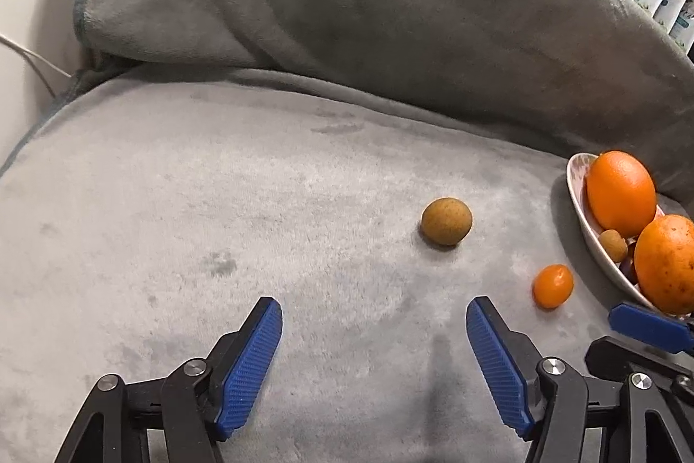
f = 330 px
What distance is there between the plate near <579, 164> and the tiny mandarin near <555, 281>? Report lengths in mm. approx. 143 millimetres
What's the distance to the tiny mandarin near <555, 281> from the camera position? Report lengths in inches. approx. 6.5 inches
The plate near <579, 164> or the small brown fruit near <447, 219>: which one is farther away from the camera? the plate
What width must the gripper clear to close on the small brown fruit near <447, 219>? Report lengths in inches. approx. 1.1 inches
